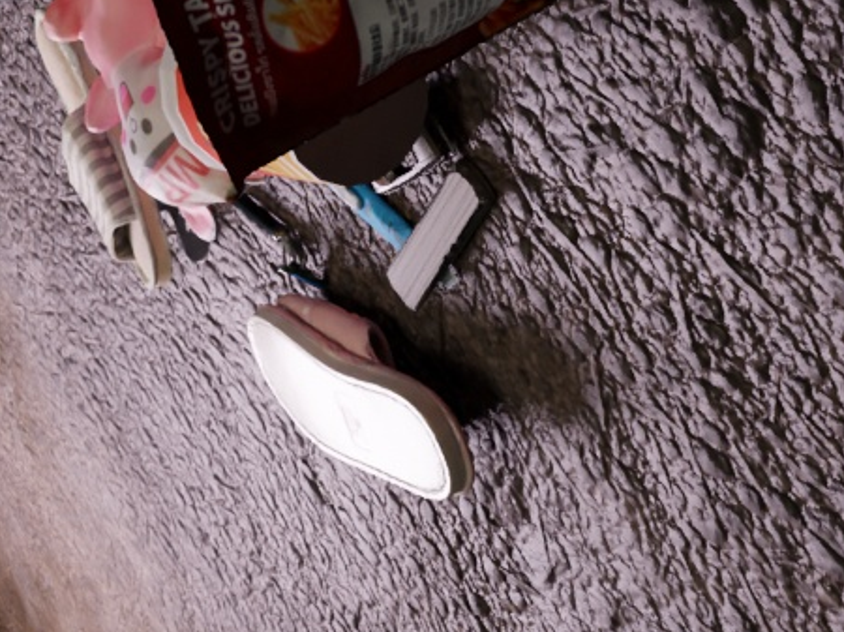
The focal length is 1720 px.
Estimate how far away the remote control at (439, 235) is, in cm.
104.1
